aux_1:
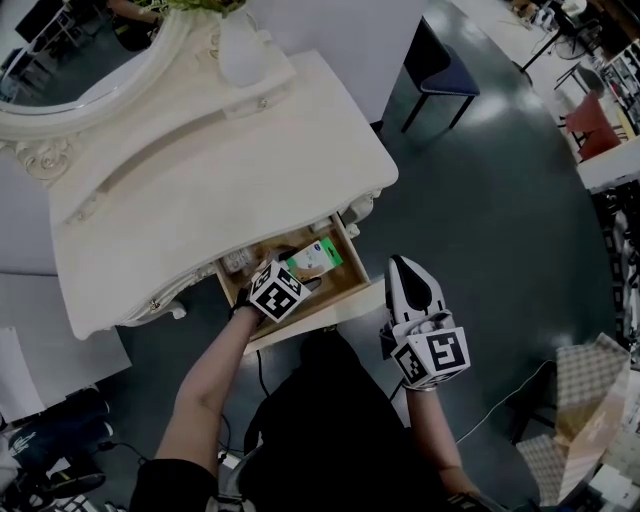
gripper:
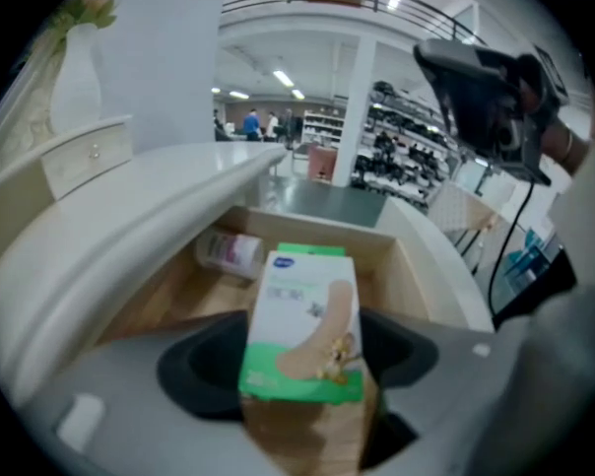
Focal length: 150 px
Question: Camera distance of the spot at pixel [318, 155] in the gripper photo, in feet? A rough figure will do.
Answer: 7

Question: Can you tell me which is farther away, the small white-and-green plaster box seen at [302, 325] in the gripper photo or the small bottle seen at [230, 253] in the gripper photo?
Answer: small bottle

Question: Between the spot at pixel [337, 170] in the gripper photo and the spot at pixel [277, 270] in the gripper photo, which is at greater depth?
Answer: spot at pixel [337, 170] in the gripper photo

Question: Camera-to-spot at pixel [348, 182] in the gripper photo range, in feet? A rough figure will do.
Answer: 7

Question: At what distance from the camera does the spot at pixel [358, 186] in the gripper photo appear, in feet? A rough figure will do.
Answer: 7

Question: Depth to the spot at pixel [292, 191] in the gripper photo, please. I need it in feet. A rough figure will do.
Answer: 6

